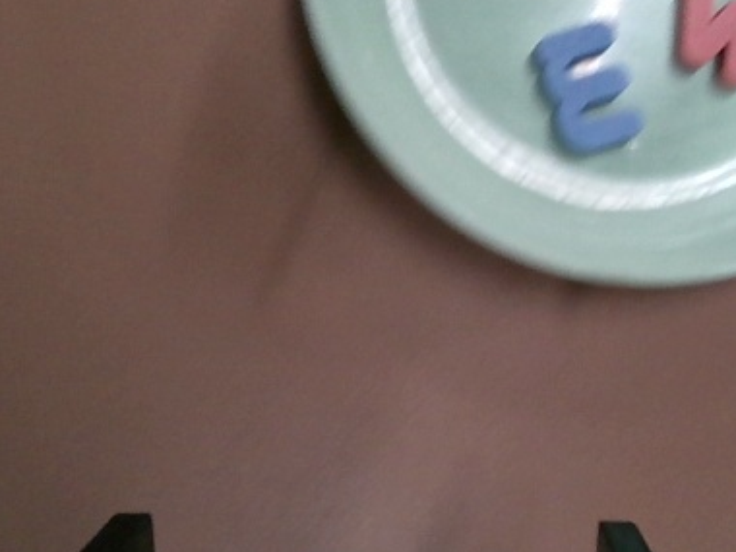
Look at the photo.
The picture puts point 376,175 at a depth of 23.8 centimetres.
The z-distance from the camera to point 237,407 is 24.6 centimetres.
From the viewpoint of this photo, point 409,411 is 24.3 centimetres away.
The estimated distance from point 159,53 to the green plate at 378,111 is 7.6 centimetres.
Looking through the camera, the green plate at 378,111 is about 21.3 centimetres away.
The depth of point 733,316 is 23.4 centimetres.
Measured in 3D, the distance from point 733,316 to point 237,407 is 16.3 centimetres.
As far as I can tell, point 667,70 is 22.4 centimetres from the camera.
